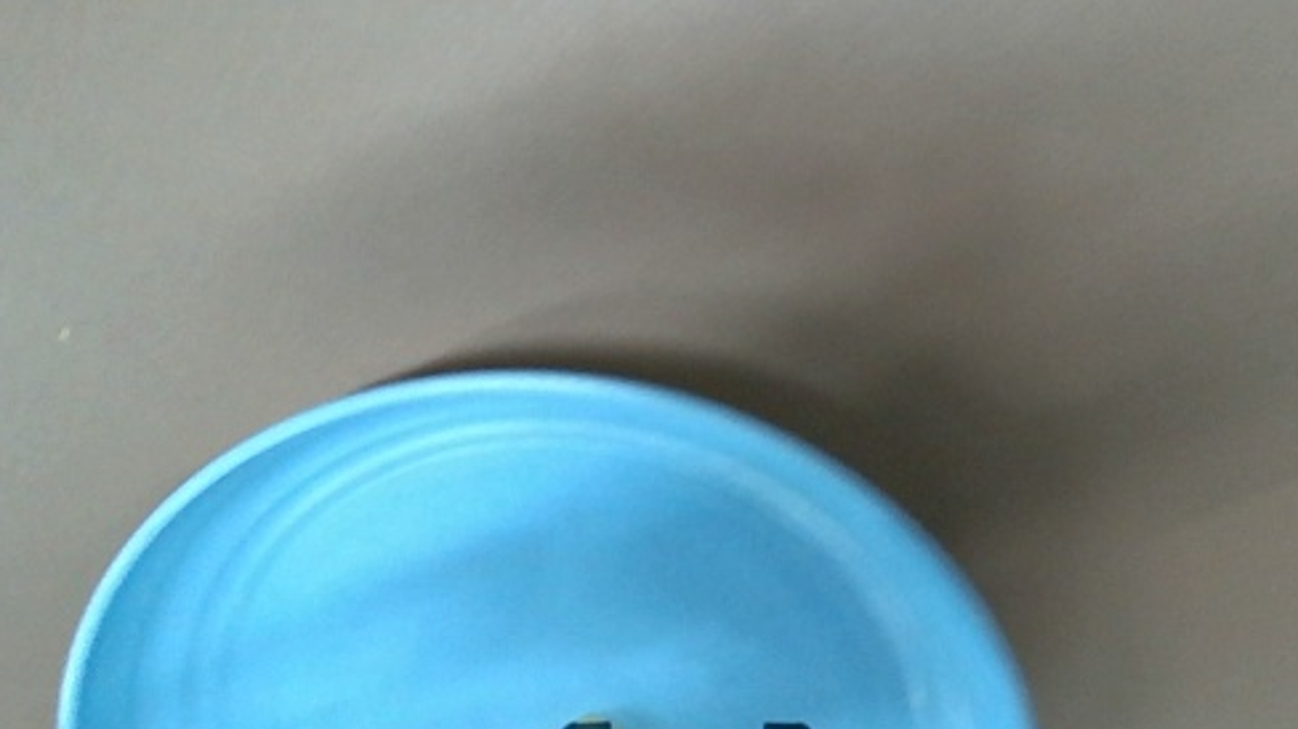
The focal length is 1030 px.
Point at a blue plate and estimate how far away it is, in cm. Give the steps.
Location: (429, 573)
Endpoints: (67, 673), (983, 613)
Size in pixels = √((983 - 67)² + (673 - 613)²) = 918 px
Real size ≈ 17.5 cm
Distance from the camera = focal length × real size / size in pixels = 1030 × 17.5 / 918 = 19.6 cm
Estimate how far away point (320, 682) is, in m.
0.22
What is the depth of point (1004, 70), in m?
0.18
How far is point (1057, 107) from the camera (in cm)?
18.4
